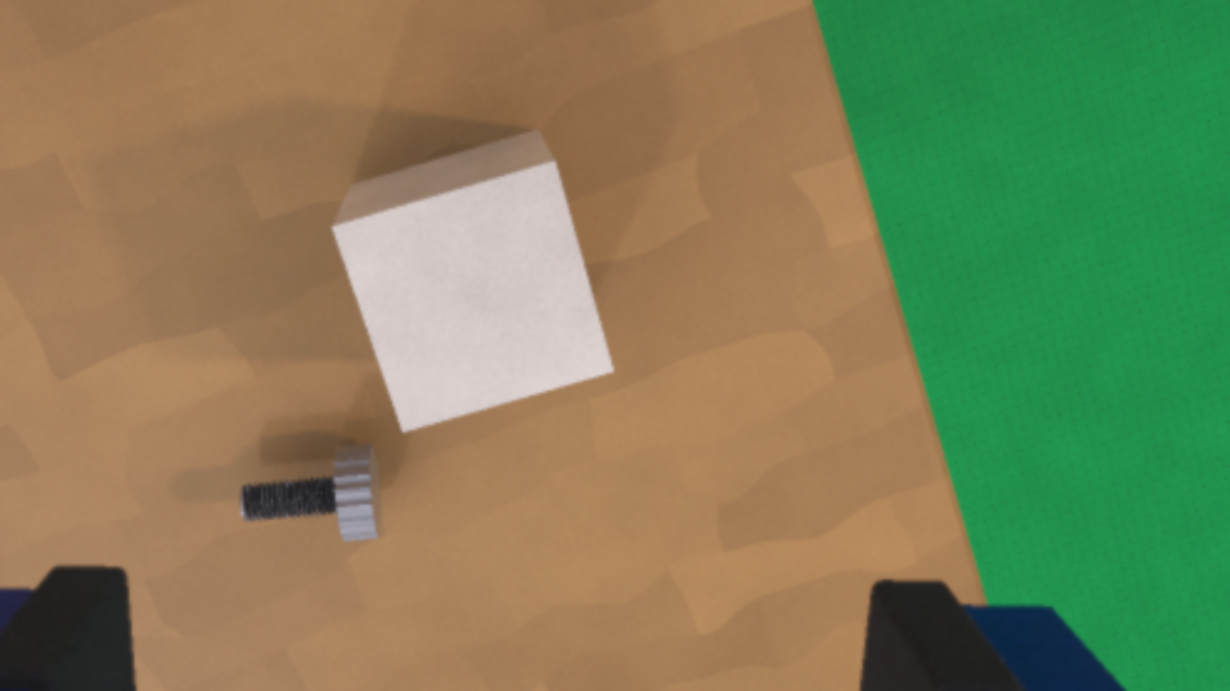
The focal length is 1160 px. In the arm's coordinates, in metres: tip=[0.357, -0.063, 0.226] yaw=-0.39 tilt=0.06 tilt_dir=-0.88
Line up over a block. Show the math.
Block: at (470, 282)
Spot straight below the gripper: (470, 258)
Error right in the picture ≈ 0.000 m
Error up in the picture ≈ -0.004 m
Picture right, in the arm's axes = (cos(yaw), sin(yaw)) = (cos(-0.39), sin(-0.39)) = (0.925, -0.380)
Picture up, in the arm's axes = (-sin(yaw), cos(yaw)) = (0.380, 0.925)
Move = error right × picture right + error up × picture up = 0.000 × (0.925, -0.380) + (-0.004) × (0.380, 0.925) = (-0.002, -0.004) m
New position = tip + move = (0.357, -0.063) + (-0.002, -0.004) = (0.355, -0.067) m
Length of the move = √((-0.002)² + (-0.004)²) = 0.004 m
Lined up to begin with (within 0.02 m)? 0.004 < 0.02, so yes
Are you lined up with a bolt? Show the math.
Bolt: at (324, 493)
Spot straight below the gripper: (470, 258)
Error right in the picture ≈ -0.035 m
Error up in the picture ≈ -0.067 m
Picture right, in the arm's axes = (cos(yaw), sin(yaw)) = (cos(-0.39), sin(-0.39)) = (0.925, -0.380)
Picture up, in the arm's axes = (-sin(yaw), cos(yaw)) = (0.380, 0.925)
Move = error right × picture right + error up × picture up = -0.035 × (0.925, -0.380) + (-0.067) × (0.380, 0.925) = (-0.058, -0.049) m
New position = tip + move = (0.357, -0.063) + (-0.058, -0.049) = (0.299, -0.112) m
Length of the move = √((-0.058)² + (-0.049)²) = 0.076 m
Lined up (within 0.02 m)? 0.076 ≥ 0.02, so no
